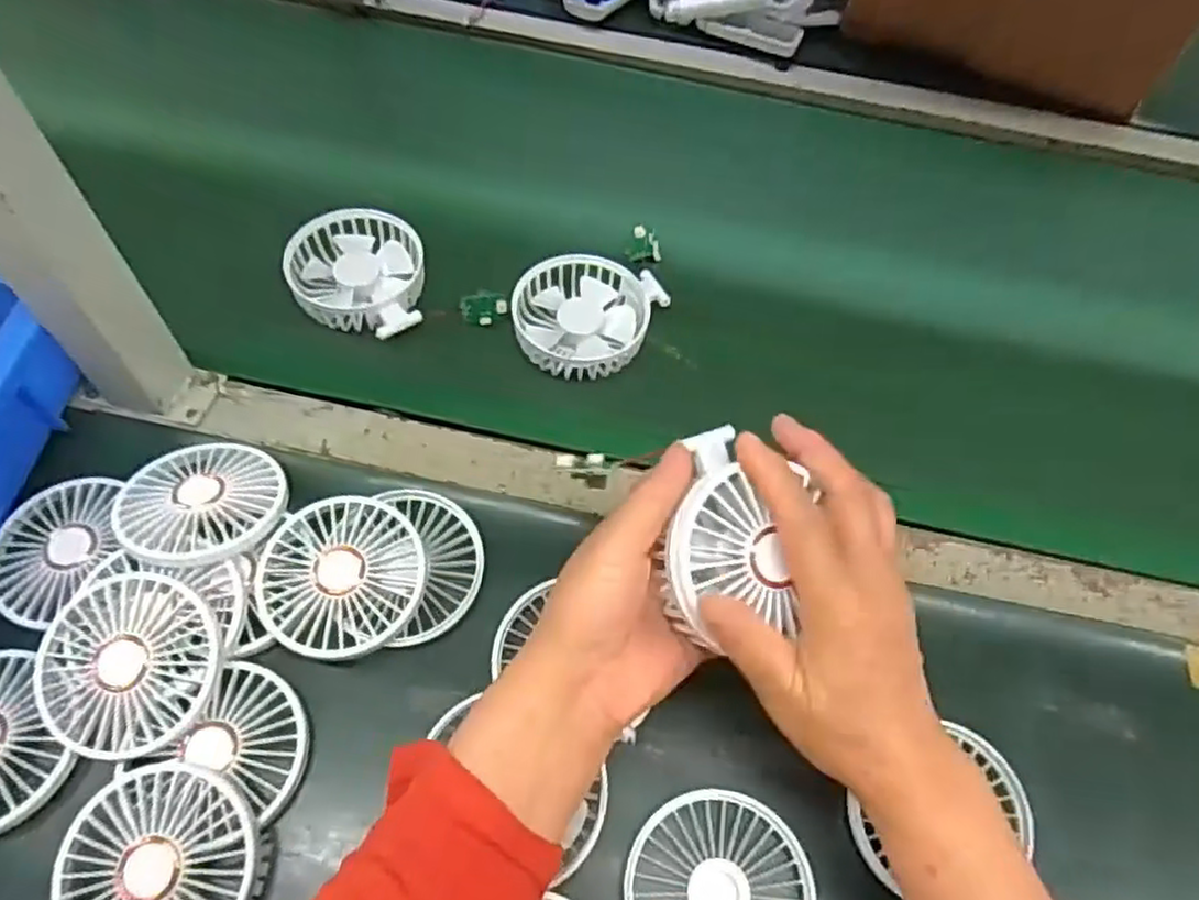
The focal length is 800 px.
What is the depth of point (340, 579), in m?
0.43
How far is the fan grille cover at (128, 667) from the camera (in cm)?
39.8
